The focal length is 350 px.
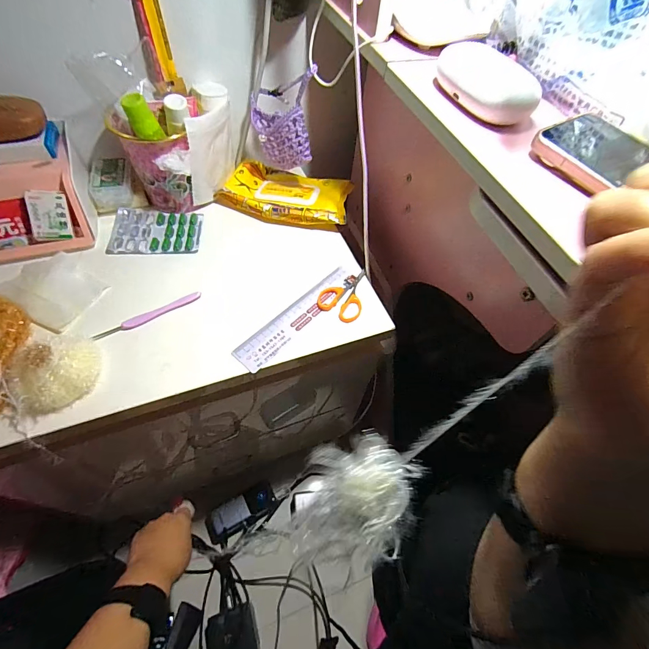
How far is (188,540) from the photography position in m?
0.479

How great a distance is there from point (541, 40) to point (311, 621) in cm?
88.7

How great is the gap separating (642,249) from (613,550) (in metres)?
0.171

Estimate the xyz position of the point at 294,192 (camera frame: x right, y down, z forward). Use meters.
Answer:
(-0.048, -0.208, 0.551)

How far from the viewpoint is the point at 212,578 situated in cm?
67.4

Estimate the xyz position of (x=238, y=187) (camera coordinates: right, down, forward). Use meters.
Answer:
(-0.133, -0.212, 0.542)

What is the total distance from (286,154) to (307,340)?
279mm

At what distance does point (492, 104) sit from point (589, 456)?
24.8cm

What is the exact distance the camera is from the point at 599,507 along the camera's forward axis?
0.184 meters

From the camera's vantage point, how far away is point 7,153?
43.4 cm

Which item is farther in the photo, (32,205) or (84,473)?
(84,473)

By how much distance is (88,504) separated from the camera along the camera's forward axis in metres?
0.689

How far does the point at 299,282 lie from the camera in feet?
2.076

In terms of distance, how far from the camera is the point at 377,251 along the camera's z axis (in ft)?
1.922

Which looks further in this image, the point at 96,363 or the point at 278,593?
the point at 278,593

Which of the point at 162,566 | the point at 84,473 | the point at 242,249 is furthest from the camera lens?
the point at 84,473

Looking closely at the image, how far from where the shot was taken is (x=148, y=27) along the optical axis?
422 mm

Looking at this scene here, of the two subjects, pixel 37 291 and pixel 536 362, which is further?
pixel 37 291

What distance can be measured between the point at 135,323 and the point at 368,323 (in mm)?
282

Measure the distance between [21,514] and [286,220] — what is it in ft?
1.951

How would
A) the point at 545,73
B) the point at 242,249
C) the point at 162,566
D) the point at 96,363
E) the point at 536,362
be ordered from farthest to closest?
the point at 242,249
the point at 162,566
the point at 96,363
the point at 545,73
the point at 536,362

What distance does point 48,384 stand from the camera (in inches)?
13.42

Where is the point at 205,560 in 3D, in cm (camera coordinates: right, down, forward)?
(-23.2, 45.7, 67.9)
